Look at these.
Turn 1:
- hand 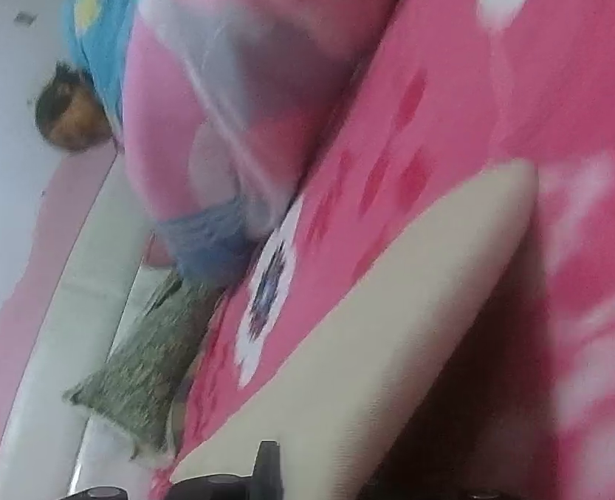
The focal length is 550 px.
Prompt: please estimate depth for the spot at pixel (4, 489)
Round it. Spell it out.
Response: forty inches

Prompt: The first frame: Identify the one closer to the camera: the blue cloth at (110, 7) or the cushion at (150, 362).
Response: the blue cloth

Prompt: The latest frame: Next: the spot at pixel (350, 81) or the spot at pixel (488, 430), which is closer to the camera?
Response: the spot at pixel (488, 430)

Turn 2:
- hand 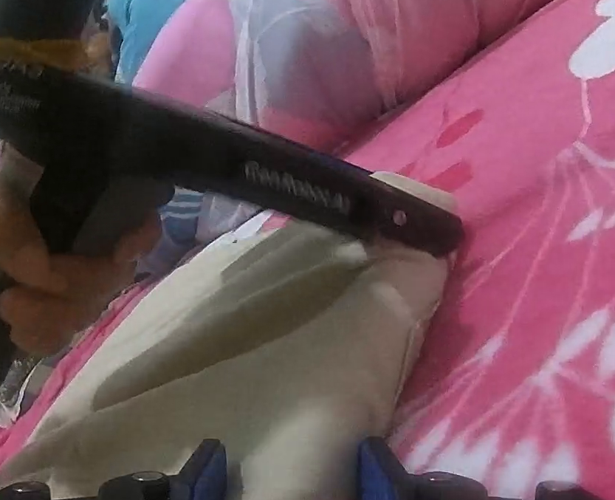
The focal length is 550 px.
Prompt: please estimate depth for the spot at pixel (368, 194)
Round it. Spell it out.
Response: seven inches

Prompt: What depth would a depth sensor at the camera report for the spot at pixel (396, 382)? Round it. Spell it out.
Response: six inches

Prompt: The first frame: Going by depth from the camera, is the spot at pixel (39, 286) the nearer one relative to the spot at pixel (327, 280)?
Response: no

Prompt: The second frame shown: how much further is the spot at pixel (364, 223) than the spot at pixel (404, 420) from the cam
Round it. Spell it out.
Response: one inch

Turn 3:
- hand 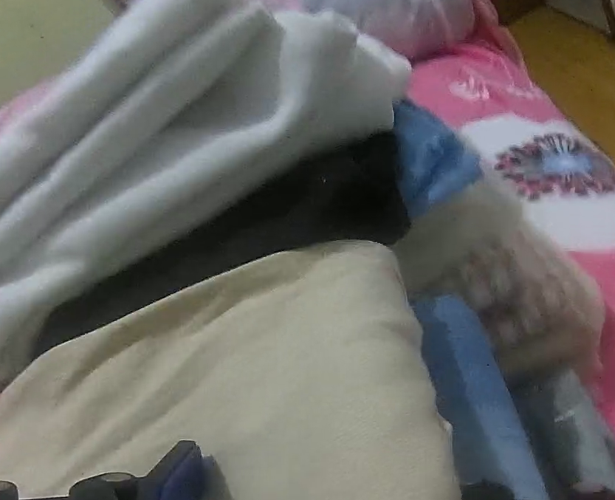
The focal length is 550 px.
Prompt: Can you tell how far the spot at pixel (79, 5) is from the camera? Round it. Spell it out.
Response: seventy-four inches

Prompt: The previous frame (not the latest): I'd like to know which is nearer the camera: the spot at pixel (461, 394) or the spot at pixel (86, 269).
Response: the spot at pixel (461, 394)

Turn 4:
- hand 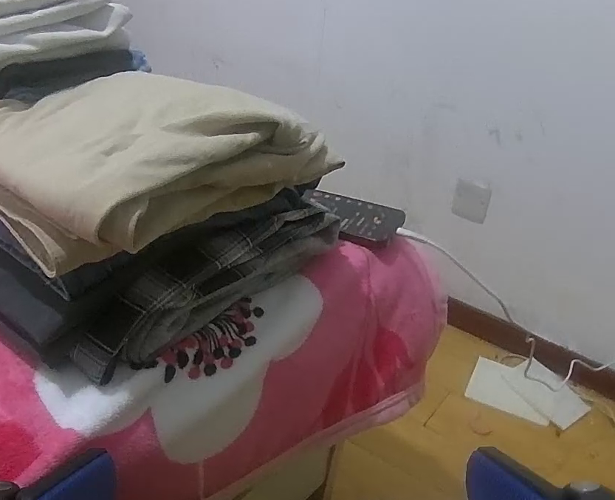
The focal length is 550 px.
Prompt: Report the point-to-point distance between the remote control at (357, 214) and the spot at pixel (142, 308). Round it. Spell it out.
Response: eight inches

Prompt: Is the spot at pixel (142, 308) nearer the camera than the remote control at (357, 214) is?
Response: yes

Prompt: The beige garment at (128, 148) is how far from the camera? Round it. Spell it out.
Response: eleven inches

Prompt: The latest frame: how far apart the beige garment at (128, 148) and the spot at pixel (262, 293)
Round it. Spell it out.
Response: five inches

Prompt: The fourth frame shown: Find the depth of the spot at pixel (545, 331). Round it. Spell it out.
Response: forty-six inches

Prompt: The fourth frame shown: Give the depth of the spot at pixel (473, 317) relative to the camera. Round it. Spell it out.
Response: fifty inches

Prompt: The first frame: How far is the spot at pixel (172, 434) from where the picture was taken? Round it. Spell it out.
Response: thirty-eight inches

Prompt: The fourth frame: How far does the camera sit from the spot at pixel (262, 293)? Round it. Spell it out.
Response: fourteen inches

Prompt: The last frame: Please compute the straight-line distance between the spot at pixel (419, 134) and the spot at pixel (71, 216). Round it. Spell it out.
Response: forty-two inches

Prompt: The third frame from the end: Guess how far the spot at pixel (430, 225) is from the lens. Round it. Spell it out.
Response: eight inches

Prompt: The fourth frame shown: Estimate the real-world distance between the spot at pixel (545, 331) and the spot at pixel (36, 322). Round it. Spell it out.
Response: forty-five inches

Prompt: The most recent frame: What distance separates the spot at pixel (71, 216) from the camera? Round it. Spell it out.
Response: ten inches

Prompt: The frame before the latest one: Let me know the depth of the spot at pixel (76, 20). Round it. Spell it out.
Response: seventy-five inches

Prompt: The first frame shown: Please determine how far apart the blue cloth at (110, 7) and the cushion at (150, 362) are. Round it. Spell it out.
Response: twenty-six inches

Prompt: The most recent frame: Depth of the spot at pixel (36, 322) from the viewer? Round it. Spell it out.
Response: eleven inches

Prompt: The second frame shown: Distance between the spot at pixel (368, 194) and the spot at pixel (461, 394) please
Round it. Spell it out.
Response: three inches

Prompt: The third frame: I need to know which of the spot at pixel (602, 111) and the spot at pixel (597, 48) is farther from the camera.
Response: the spot at pixel (597, 48)

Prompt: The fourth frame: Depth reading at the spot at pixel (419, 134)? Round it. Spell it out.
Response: forty-eight inches

